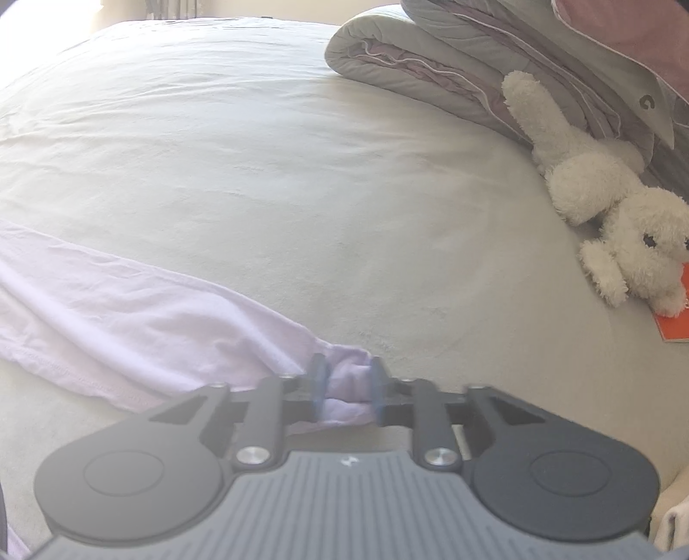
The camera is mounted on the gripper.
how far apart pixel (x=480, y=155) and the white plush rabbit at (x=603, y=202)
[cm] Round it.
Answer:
15
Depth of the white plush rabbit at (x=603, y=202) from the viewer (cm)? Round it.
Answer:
25
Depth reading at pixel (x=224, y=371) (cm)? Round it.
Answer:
13
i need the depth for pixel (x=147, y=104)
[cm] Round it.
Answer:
31
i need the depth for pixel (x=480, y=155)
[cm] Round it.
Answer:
33
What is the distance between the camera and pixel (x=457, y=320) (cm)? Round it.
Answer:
19
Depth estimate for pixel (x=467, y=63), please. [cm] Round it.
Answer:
37
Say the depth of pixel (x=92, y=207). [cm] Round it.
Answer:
19
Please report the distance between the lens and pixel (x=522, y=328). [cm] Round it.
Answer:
19
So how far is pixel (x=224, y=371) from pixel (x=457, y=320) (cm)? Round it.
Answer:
14
